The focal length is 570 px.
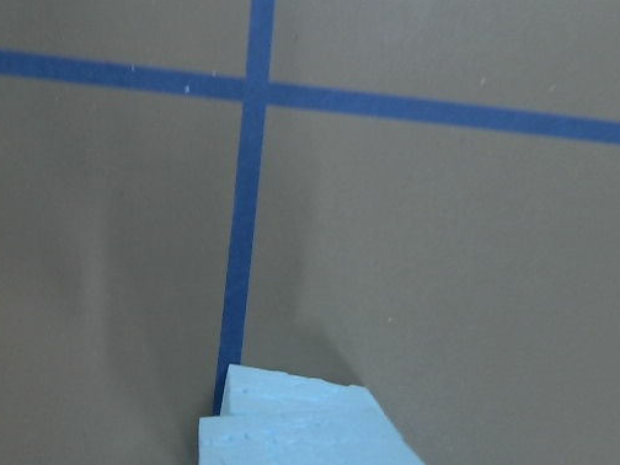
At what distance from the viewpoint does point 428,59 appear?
28.2 cm

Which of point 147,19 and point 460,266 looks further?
point 460,266

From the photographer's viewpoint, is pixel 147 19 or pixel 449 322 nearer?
pixel 147 19

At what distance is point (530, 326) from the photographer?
294 mm

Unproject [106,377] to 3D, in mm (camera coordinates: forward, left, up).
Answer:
(262, 95, -67)

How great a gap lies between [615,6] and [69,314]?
308 mm

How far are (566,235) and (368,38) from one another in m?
0.140

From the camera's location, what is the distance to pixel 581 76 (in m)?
0.294

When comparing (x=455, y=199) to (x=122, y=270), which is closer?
(x=122, y=270)

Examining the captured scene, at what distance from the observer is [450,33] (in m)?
0.284

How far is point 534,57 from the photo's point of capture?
0.952 feet

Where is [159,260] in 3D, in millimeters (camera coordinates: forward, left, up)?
(264, 71, -13)

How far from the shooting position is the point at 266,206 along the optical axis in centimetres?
27.2

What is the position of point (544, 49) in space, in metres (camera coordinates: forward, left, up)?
(0.291, -0.117, 0.091)

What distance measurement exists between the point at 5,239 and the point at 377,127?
0.594 ft

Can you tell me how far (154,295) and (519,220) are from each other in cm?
18.3

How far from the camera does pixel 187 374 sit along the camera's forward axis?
26.8cm

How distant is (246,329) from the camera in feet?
0.893

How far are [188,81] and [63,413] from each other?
16.5cm

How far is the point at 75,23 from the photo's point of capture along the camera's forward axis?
10.01 inches

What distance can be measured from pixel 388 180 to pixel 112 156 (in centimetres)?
13.1
